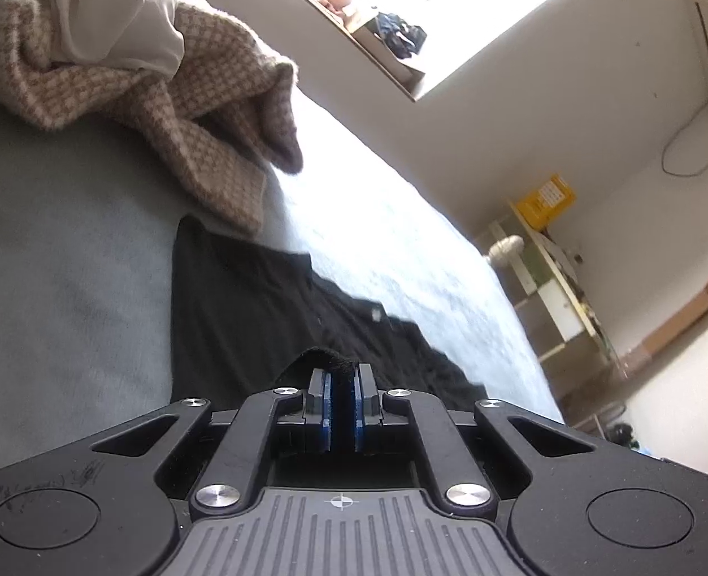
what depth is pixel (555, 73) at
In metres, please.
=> 1.485
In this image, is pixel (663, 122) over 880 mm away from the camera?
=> yes
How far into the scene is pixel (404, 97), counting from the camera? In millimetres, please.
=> 1520
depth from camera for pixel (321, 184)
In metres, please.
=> 0.603
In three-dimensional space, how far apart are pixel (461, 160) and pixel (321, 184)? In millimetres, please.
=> 1296
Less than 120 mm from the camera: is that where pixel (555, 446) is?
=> yes
